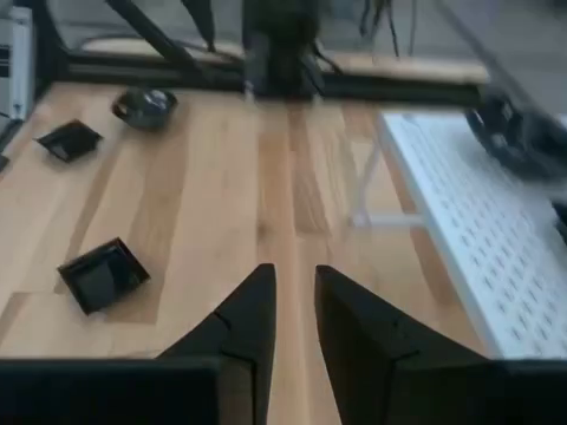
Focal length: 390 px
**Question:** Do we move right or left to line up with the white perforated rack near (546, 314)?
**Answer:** right

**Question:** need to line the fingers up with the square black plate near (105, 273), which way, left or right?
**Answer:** left

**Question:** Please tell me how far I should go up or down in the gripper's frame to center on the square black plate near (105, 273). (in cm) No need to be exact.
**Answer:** down by 12

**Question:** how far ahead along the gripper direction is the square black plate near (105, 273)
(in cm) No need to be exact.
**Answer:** 23

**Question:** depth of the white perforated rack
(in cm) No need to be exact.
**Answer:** 22

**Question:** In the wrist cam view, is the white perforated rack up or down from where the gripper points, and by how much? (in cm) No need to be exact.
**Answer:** down by 7

